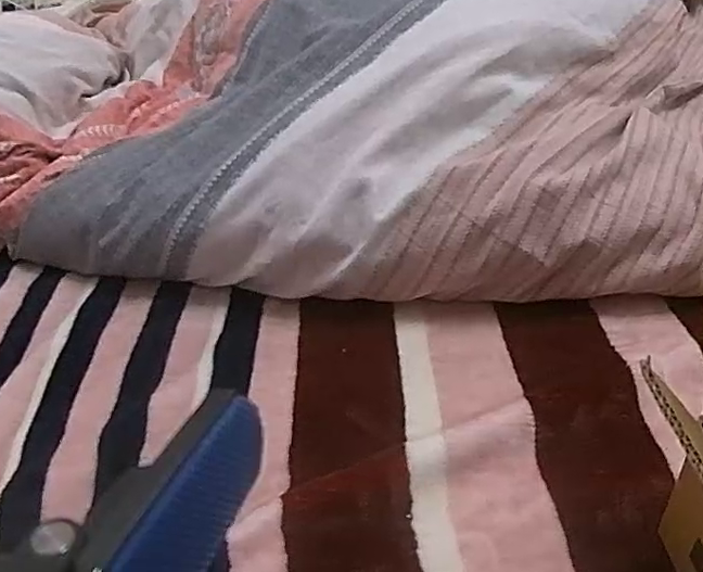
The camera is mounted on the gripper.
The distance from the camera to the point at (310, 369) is 476 mm.
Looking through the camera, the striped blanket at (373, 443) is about 410 mm away.
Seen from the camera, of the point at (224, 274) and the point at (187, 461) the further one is the point at (224, 274).
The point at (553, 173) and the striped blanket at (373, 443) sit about 235 mm from each other.
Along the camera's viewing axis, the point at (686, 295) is 471 mm out.
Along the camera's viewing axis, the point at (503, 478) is 373 mm out.
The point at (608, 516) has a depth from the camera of 339 mm.
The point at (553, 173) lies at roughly 468 mm from the camera.
